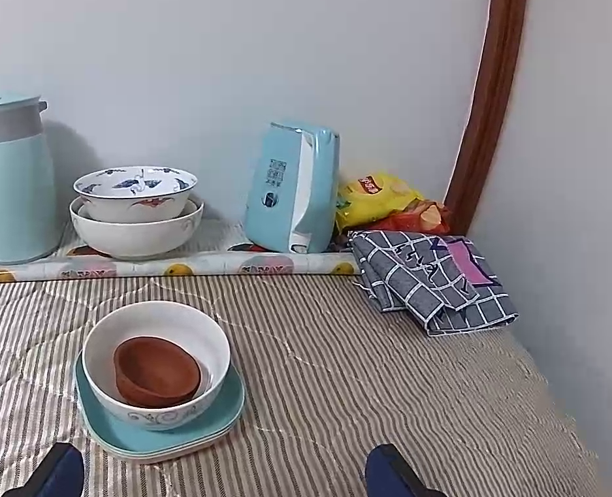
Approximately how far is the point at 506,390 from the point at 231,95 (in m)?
0.61

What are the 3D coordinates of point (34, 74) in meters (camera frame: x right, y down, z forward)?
(-0.395, -0.304, 0.486)

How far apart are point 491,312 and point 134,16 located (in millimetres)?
728

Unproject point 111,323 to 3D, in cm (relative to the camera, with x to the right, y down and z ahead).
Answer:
(-16.6, 6.1, 31.1)

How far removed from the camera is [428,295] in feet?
1.73

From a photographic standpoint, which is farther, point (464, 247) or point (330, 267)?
point (464, 247)

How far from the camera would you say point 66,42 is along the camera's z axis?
1.599 feet

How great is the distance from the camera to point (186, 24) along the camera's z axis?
1.821 feet

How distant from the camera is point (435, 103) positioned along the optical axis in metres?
0.79

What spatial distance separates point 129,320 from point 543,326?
0.73 meters

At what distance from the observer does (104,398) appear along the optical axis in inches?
9.80

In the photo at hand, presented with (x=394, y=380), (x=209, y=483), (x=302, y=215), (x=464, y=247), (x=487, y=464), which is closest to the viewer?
(x=209, y=483)

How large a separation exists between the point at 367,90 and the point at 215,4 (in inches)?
12.28

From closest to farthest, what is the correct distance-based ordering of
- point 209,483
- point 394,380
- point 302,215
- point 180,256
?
point 209,483, point 394,380, point 180,256, point 302,215

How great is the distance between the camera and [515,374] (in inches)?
20.73

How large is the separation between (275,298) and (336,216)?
22.6cm

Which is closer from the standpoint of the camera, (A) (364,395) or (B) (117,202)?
(A) (364,395)

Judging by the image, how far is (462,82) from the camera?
784 mm

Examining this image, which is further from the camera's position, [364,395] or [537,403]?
[537,403]

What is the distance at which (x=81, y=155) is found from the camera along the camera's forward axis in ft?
1.89

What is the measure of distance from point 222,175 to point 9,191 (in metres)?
0.36

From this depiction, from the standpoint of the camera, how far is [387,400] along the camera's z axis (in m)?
0.42

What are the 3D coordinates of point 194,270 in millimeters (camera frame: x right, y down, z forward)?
(-150, 27, 527)
